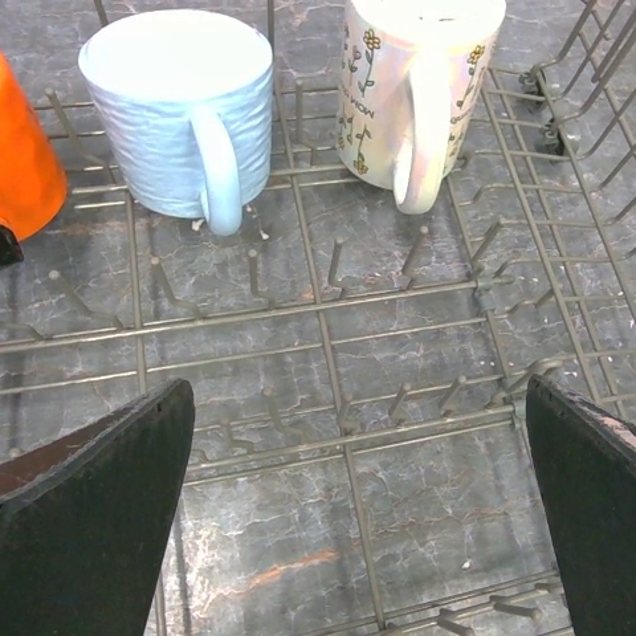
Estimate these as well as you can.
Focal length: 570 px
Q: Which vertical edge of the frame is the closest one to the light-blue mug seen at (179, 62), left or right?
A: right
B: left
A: B
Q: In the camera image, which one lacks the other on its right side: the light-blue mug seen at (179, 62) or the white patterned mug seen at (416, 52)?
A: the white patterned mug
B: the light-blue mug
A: A
